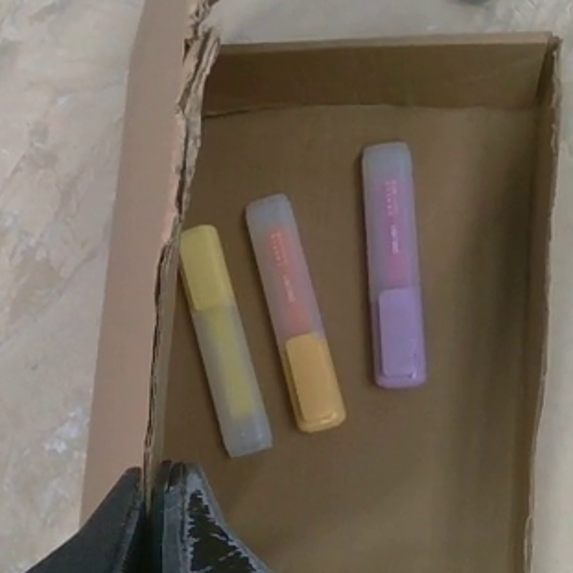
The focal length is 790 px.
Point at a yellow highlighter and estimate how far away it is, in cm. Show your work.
Location: (203, 266)
Edge pixels: (192, 229), (251, 452)
Size in pixels = sqrt((251 - 192)^2 + (452 - 229)^2) = 231 px
Physical size ≈ 11.6 cm
Depth = focal length * physical size / size in pixels = 790 * 11.6 / 231 = 39.7 cm
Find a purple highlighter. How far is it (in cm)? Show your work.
Location: (387, 159)
Edge pixels: (386, 144), (401, 387)
Size in pixels = sqrt((401 - 386)^2 + (387 - 144)^2) = 243 px
Physical size ≈ 11.9 cm
Depth = focal length * physical size / size in pixels = 790 * 11.9 / 243 = 38.7 cm
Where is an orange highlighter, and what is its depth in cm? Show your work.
Location: (268, 214)
Edge pixels: (266, 197), (323, 428)
Size in pixels = sqrt((323 - 266)^2 + (428 - 197)^2) = 238 px
Physical size ≈ 11.9 cm
Depth = focal length * physical size / size in pixels = 790 * 11.9 / 238 = 39.5 cm
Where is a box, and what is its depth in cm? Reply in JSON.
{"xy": [376, 505], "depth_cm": 37.5}
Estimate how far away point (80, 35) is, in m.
0.458
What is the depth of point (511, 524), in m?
0.357
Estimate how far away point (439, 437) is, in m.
0.371
